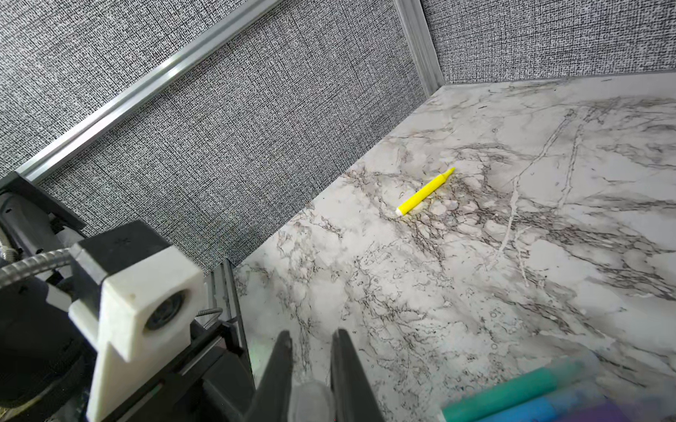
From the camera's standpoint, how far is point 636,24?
43.2cm

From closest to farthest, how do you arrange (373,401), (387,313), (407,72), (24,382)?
(373,401)
(24,382)
(387,313)
(407,72)

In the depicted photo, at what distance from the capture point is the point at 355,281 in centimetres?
41.8

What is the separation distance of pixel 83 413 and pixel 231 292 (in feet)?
1.424

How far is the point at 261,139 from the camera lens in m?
0.625

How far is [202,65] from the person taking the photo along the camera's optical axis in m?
0.523

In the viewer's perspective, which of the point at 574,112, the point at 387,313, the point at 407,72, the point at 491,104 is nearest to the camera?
the point at 387,313

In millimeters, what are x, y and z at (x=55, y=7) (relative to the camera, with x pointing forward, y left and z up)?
(403, 482, 323)

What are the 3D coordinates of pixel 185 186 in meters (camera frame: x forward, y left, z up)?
(0.580, 0.346, 0.053)

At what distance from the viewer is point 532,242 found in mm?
332

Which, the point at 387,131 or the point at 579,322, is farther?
the point at 387,131

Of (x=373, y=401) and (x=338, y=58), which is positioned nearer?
(x=373, y=401)

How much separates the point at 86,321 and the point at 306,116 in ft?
2.010

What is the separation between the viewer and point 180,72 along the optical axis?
1.614ft

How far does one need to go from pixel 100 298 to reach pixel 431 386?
29.0 cm

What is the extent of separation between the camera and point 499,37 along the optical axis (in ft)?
1.944

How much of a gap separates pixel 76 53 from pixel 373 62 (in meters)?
0.628

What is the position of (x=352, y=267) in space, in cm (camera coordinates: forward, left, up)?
(44.1, -2.1, -8.3)

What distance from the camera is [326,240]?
0.519 metres

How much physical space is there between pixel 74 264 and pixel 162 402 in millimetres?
77

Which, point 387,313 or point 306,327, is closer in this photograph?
point 387,313

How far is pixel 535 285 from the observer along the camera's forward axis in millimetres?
300

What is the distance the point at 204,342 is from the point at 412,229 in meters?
0.338
